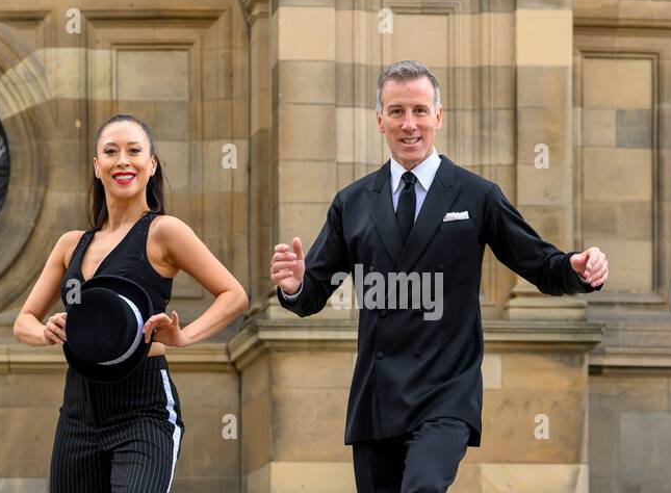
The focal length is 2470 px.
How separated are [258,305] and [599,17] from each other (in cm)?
385

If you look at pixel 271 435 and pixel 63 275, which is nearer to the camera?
pixel 63 275

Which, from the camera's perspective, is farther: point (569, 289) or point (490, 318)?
point (490, 318)

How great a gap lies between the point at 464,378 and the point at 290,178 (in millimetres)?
9487

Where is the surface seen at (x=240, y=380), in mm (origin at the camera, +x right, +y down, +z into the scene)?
(-764, 1079, 19900)

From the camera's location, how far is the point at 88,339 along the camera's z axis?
28.7 ft

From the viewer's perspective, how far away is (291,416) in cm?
1824

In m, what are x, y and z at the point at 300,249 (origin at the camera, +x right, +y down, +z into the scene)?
(-0.13, 0.01, 8.88)

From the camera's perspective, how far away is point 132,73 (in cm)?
2048

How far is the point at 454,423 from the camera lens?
8983 millimetres

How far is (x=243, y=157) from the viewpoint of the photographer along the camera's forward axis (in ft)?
66.7

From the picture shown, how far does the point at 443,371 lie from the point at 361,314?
1.43 ft

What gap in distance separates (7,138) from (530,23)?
4.65m

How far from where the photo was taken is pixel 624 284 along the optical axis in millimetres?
20410

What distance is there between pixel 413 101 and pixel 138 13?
11.5m

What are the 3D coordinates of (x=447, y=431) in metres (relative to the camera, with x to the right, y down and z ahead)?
(0.41, 0.67, 8.94)

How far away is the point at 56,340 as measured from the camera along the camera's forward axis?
8.92 m

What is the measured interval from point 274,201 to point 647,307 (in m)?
3.47

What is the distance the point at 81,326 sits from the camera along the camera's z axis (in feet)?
28.7

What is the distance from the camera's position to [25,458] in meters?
19.8

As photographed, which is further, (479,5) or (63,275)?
(479,5)
